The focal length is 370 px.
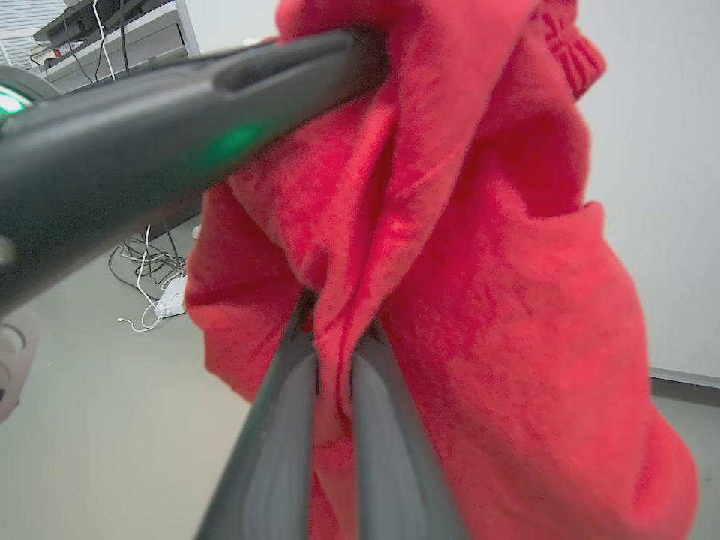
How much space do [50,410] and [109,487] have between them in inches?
14.72

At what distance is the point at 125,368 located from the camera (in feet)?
3.10

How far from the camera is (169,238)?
1.61m

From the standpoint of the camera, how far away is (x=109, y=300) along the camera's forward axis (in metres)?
1.30

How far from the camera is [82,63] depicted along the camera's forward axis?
0.96 m

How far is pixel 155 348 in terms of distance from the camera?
0.99 meters

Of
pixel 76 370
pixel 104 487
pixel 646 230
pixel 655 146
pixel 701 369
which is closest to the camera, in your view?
pixel 655 146

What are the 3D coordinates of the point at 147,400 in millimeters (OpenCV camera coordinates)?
(-497, 305, 824)

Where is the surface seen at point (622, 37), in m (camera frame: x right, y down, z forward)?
(0.298, -0.264, 0.416)

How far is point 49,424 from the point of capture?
808mm

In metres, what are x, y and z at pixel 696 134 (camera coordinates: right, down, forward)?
(0.393, -0.158, 0.431)

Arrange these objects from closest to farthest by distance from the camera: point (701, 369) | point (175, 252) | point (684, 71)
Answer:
point (684, 71) < point (701, 369) < point (175, 252)

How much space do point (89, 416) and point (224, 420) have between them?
1.197ft

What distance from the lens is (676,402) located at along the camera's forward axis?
634 millimetres

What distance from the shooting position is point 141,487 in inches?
24.94

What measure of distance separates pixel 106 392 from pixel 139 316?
0.34 metres

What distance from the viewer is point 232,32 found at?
2.031 ft

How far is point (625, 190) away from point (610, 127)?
0.09 metres

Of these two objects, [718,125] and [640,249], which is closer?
[718,125]

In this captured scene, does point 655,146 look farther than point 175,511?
No

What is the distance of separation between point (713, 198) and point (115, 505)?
1.02 m

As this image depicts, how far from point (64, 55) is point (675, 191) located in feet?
4.71

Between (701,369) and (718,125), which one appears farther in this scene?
(701,369)
